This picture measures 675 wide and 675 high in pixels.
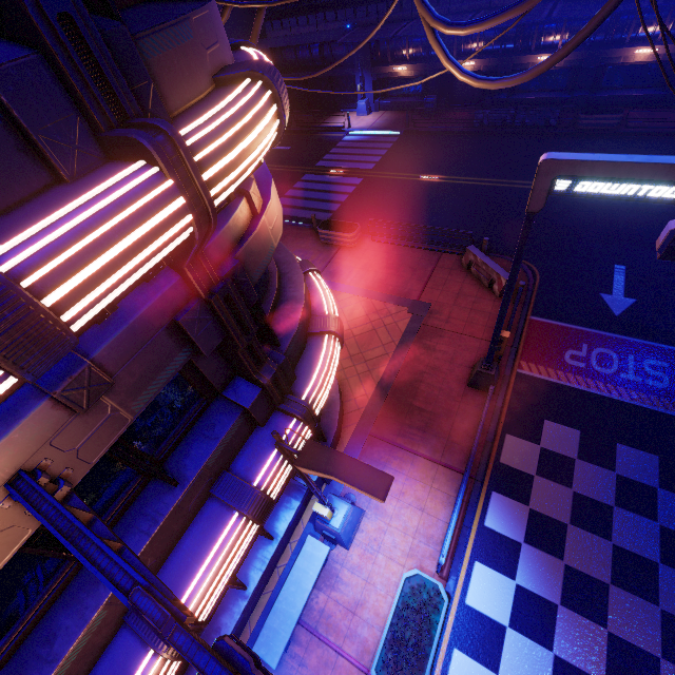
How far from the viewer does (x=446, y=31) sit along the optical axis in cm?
653

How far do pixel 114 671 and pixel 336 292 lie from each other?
13.0 meters

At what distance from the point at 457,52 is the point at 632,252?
20.0 metres

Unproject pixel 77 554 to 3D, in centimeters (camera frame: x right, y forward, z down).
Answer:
(-197, 256, 164)

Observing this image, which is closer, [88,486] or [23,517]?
[23,517]

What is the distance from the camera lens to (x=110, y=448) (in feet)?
13.2

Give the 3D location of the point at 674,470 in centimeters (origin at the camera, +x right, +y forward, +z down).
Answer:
(892, 893, 353)

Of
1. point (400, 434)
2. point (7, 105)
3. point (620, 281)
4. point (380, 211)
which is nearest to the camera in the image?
point (7, 105)

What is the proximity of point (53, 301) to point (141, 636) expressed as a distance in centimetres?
489

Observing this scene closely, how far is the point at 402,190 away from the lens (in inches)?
803

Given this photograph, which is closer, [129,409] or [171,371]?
[129,409]

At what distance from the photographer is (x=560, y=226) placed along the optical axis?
1587 cm

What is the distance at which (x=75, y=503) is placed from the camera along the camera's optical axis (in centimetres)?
336

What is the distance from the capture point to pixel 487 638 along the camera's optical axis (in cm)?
754

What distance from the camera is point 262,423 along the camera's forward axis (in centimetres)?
626

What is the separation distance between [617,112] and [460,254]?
15105mm

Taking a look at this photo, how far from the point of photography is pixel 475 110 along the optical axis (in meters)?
25.6

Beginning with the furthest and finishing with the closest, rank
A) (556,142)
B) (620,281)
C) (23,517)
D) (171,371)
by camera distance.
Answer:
(556,142)
(620,281)
(171,371)
(23,517)

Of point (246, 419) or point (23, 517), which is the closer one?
point (23, 517)

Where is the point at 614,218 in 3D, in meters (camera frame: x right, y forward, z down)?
(12.75, 15.55, -5.47)

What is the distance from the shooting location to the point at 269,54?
29703 mm

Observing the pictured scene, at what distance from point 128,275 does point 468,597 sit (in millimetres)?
9797

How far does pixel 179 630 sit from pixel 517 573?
895cm
